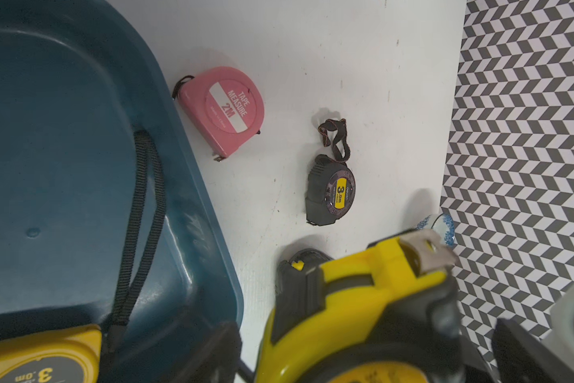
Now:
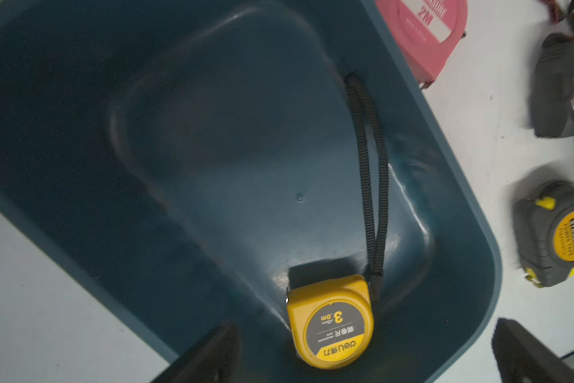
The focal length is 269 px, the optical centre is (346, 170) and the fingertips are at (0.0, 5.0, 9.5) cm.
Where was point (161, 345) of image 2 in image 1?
out of view
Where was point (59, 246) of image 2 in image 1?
out of view
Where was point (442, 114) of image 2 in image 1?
[230, 183]
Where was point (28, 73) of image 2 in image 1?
out of view
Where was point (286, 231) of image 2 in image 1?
out of view
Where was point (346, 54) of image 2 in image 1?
[143, 113]
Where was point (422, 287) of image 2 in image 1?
[173, 334]
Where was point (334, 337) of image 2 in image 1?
out of view
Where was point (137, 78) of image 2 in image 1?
out of view
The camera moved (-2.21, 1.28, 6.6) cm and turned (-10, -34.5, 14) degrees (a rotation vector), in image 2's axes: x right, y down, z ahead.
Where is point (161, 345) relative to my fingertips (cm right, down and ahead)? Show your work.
In image 1: out of view, so can't triangulate
Estimated depth ~ 12.5 cm
Right of the camera ~ -8.7 cm
Down from the camera ~ 7.6 cm
Offset = (right, down, depth) - fingertips = (-8.7, 7.6, 12.5) - (0.0, 5.0, 9.5) = (-8.7, 2.6, 3.0) cm
If I closed now, would that point be between the fingertips? no
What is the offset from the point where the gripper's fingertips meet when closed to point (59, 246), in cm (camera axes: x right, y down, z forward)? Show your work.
In image 1: out of view, so can't triangulate
Estimated depth ~ 10.9 cm
Right of the camera ~ -11.7 cm
Down from the camera ~ 2.9 cm
Offset = (right, down, depth) - fingertips = (-11.7, 2.9, 10.9) - (0.0, 5.0, 9.5) = (-11.7, -2.1, 1.4) cm
If I closed now, would that point be between the fingertips? no
